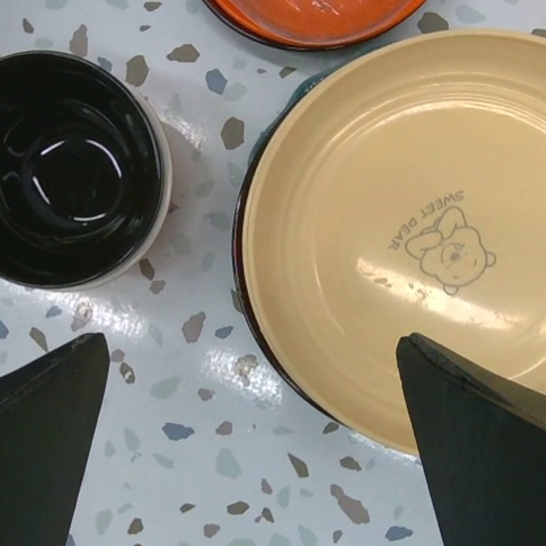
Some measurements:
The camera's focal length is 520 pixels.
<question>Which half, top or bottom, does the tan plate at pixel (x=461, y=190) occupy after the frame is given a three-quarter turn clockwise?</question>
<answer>top</answer>
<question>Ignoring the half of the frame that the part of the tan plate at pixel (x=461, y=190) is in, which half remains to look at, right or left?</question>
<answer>left</answer>
